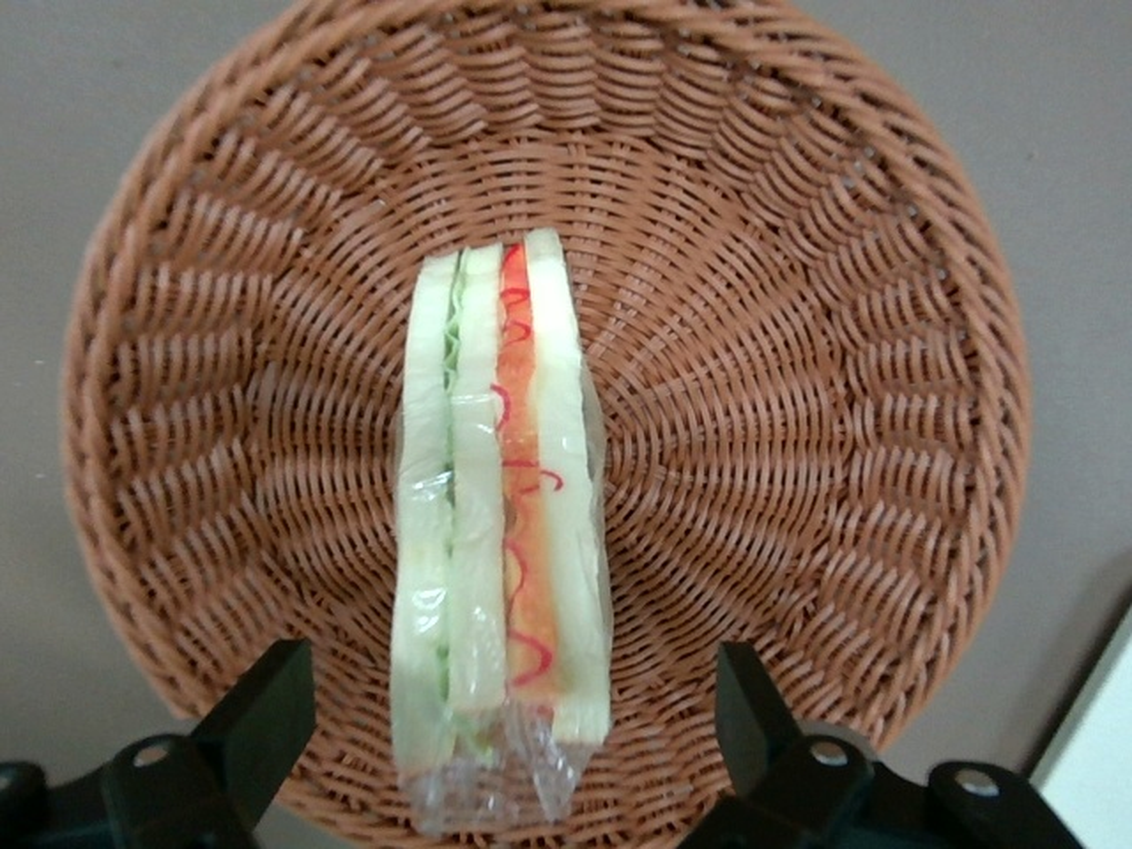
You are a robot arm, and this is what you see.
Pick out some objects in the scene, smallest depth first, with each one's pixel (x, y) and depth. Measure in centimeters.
1. wrapped sandwich: [503, 627]; 15.0 cm
2. brown wicker basket: [796, 306]; 24.2 cm

